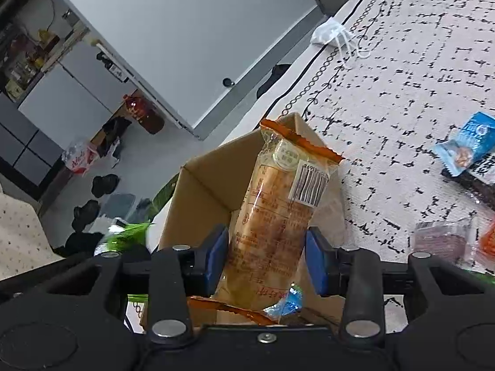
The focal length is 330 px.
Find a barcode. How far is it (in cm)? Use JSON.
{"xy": [310, 180], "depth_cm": 12.9}
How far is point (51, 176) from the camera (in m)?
2.59
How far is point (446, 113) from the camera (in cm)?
31.0
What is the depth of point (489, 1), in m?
0.35
